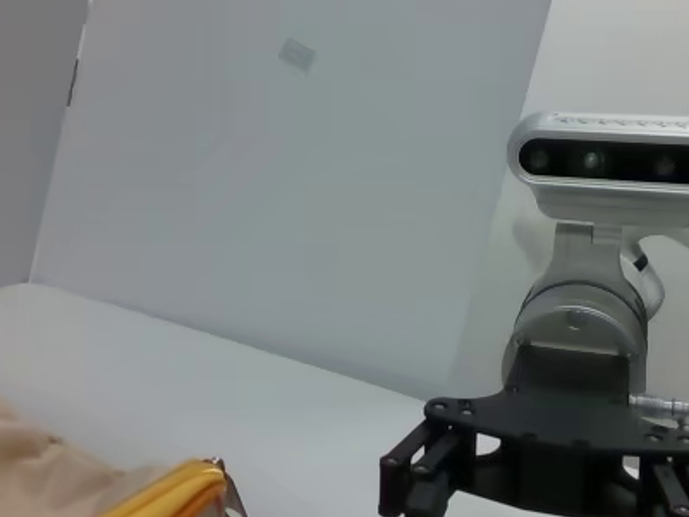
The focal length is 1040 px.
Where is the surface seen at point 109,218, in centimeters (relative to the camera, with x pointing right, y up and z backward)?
(-22.4, 3.8, -98.6)

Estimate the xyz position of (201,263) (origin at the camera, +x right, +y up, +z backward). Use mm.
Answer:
(-133, -5, -973)

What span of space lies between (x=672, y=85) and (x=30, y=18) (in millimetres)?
1042

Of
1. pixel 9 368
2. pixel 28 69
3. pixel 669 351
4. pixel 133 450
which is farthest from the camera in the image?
pixel 669 351

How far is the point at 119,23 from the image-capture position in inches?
38.08

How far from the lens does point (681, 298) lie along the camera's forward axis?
5.721 feet

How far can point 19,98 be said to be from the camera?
35.09 inches

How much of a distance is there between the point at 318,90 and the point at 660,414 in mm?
561

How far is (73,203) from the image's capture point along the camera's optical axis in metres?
0.991

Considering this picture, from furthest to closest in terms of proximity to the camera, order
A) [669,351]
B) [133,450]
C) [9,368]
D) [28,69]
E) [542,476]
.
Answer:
[669,351] > [28,69] > [9,368] > [133,450] > [542,476]

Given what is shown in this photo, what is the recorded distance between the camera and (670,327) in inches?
69.01

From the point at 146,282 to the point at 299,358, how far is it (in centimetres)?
16.2

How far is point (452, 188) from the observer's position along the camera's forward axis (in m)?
0.929

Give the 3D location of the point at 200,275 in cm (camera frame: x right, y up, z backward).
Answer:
(-13.5, -1.6, -97.5)

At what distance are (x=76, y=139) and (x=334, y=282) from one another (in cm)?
28.2

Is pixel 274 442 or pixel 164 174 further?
pixel 164 174

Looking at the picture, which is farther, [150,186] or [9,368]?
[150,186]

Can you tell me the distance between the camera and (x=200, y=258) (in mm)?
973

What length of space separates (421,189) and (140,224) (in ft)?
0.879

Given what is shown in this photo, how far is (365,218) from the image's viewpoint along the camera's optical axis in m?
0.944

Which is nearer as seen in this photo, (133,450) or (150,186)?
(133,450)

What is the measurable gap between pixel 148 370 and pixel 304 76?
30.7cm

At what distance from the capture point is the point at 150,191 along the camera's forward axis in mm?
977
